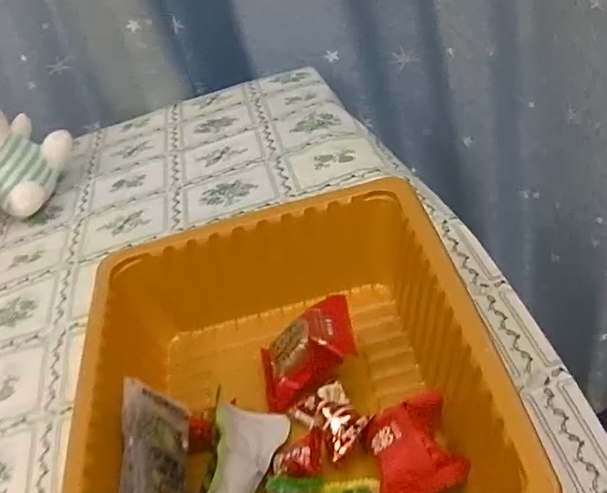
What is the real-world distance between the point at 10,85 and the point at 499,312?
2.602 feet

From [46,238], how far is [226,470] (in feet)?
1.272

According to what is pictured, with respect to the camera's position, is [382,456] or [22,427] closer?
[382,456]

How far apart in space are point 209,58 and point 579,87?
50.0 centimetres

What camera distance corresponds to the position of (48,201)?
2.292 ft

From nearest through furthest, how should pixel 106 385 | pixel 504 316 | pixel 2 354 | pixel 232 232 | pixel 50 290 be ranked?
pixel 106 385
pixel 504 316
pixel 232 232
pixel 2 354
pixel 50 290

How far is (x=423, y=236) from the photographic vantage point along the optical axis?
38.5cm

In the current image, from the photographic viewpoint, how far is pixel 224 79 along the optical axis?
0.907m

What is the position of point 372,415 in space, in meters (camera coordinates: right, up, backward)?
(0.039, -0.094, -0.363)

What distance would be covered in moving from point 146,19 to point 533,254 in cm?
67.8

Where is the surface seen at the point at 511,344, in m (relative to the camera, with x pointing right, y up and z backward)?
(0.125, -0.056, -0.385)

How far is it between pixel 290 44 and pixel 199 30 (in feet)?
0.403

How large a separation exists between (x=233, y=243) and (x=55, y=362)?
16.4cm

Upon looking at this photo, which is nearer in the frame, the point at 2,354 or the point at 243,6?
the point at 2,354

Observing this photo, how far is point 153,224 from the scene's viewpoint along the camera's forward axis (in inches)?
23.20

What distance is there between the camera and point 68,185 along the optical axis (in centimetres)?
71.4

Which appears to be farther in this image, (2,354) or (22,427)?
(2,354)

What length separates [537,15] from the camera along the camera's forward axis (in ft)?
2.644

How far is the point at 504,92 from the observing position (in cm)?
88.9

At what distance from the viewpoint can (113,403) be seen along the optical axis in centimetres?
35.0

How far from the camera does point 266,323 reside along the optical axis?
452 mm

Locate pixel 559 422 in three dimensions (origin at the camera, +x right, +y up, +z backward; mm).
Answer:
(138, -90, -331)

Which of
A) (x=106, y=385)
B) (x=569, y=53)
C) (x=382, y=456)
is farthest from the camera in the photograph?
(x=569, y=53)
